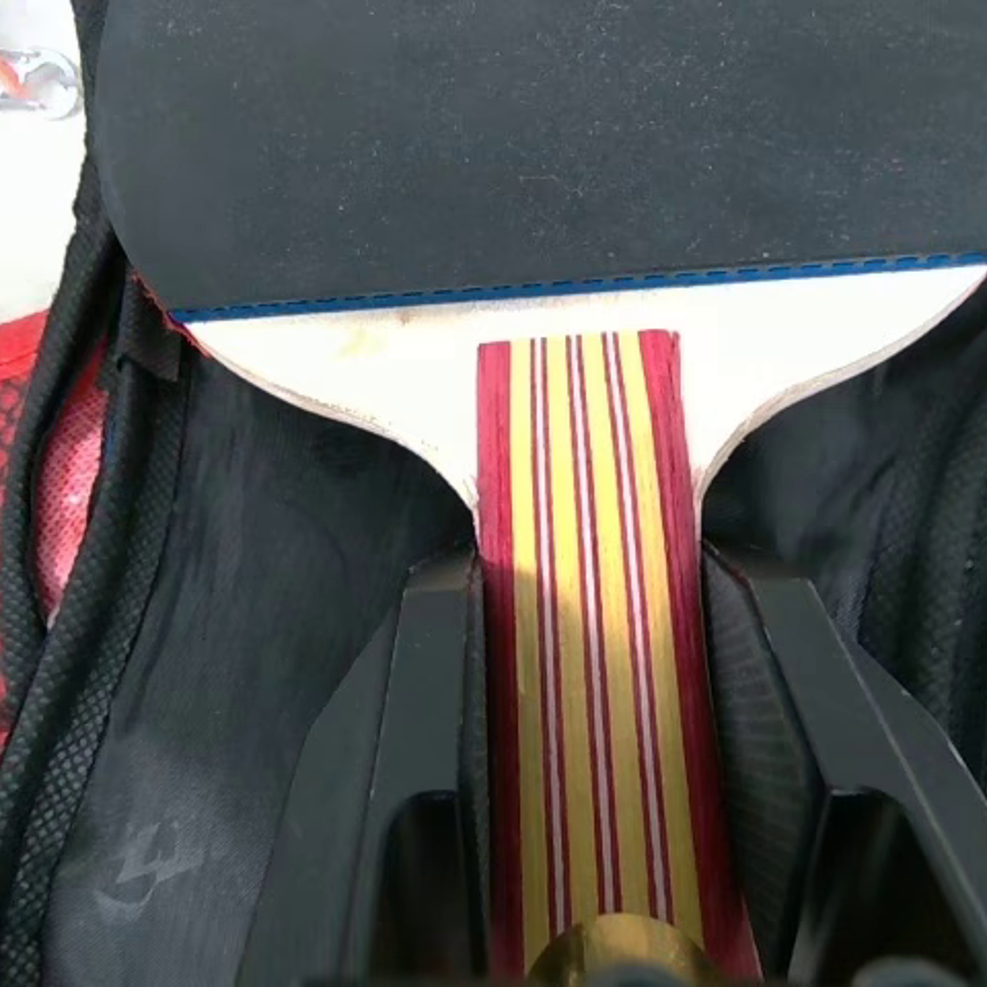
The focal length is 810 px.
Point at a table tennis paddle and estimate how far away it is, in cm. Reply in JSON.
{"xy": [582, 416], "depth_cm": 9.9}
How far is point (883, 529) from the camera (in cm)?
11.6
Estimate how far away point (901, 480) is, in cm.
11.8
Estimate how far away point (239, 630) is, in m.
0.119
